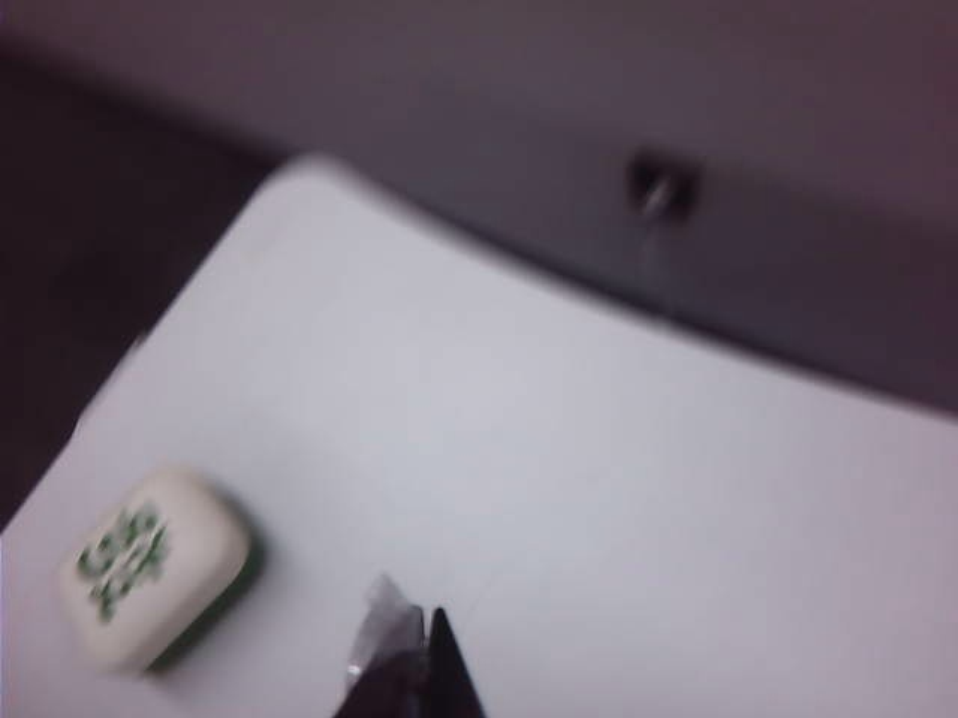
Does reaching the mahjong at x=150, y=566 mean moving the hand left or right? Left for the mahjong at x=150, y=566.
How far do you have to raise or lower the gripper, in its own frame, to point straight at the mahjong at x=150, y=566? It's 0.227 m down.
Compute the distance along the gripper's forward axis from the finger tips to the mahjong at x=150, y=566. 0.207 m ahead.
